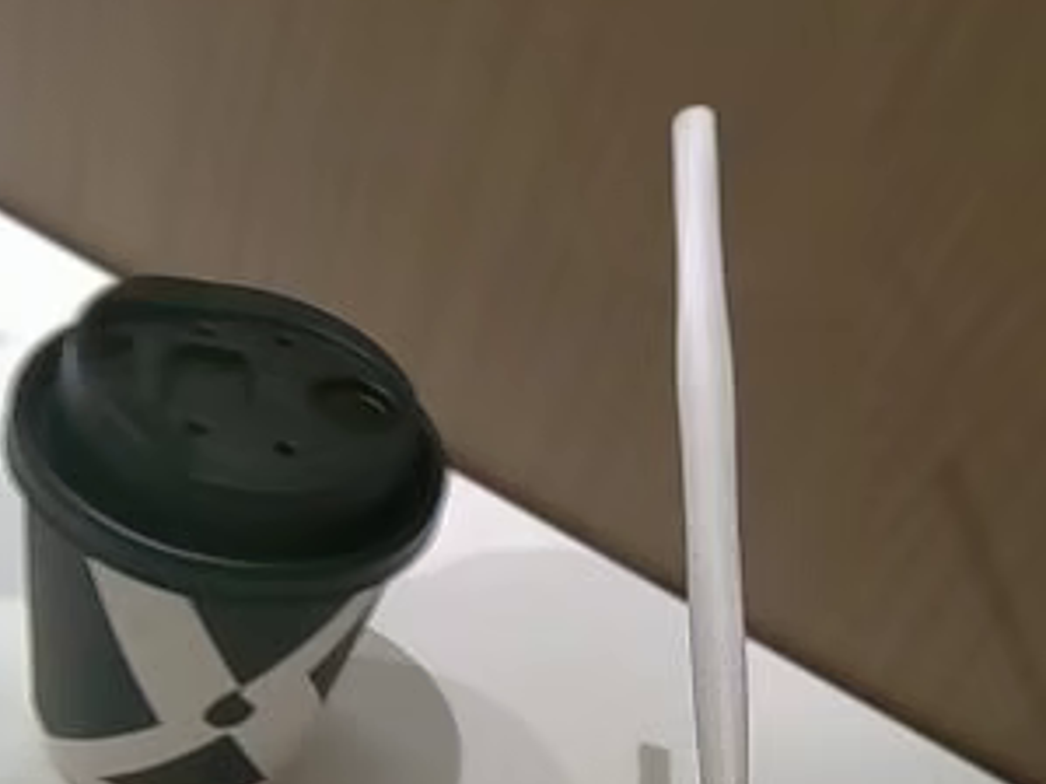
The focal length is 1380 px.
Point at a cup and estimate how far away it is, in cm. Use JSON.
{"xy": [222, 449], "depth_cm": 25.5}
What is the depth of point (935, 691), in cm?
45.1
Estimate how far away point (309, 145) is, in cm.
40.9
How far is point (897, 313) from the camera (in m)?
0.384
